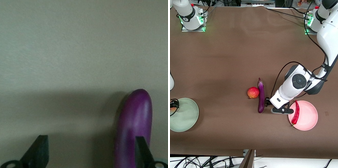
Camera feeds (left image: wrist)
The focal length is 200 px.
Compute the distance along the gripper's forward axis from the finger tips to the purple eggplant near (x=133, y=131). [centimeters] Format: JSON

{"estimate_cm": 4.4}

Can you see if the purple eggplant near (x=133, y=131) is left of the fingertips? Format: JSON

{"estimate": false}

